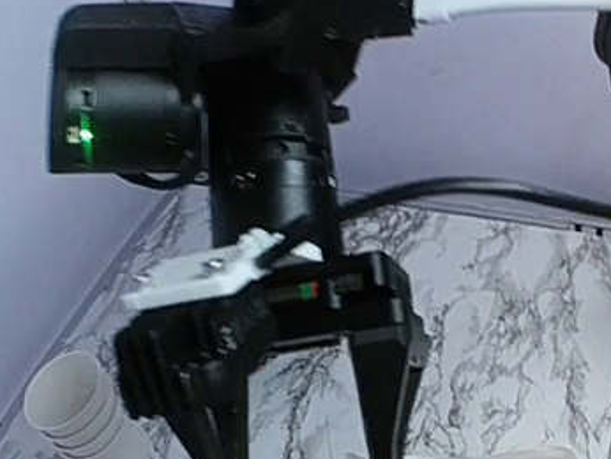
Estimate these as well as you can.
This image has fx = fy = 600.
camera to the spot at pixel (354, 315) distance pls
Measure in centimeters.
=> 21.0 cm
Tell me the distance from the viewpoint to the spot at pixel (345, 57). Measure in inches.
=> 9.0 in
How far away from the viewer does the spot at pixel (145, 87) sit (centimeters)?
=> 22.4 cm
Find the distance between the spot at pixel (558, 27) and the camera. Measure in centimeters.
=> 63.0 cm
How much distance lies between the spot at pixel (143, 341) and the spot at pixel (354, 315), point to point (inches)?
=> 3.4 in
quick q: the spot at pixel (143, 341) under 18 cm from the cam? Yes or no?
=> yes
